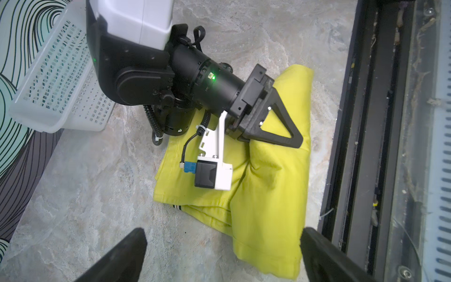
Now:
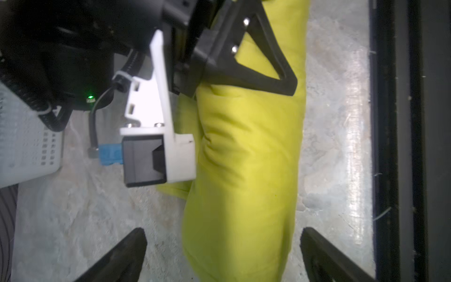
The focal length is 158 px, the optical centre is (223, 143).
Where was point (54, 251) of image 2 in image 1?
[75, 192]
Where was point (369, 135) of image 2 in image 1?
[328, 158]
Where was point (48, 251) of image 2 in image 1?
[70, 191]
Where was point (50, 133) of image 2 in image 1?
[107, 102]
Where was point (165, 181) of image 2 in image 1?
moved
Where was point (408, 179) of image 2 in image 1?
[346, 191]
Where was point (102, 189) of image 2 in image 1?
[133, 153]
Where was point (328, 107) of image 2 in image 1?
hidden
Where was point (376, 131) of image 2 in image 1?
[333, 157]
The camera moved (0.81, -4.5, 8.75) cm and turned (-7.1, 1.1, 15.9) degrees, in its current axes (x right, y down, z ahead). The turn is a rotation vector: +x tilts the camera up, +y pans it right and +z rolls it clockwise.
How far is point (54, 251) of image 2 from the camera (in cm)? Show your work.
Match in image 1: (75, 192)
Lens distortion: small, but non-square pixels can throw off triangulation
Estimated depth ~ 33.8 cm
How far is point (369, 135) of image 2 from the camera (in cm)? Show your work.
Match in image 1: (328, 158)
Lens distortion: small
Without the rotation = (328, 158) rotated by (7.1, -1.1, -15.9) degrees = (322, 110)
Parallax in x = 322 - 369 = -47 px
Pixels from centre = 322 - 223 = 99 px
Depth = (focal length * move right - pixels from centre * move ahead) / parallax = (158 * 0.81 - 99 * 8.75) / (-47) = (127.98 - 866.25) / (-47) = -738.27 / (-47) = 15.7 cm
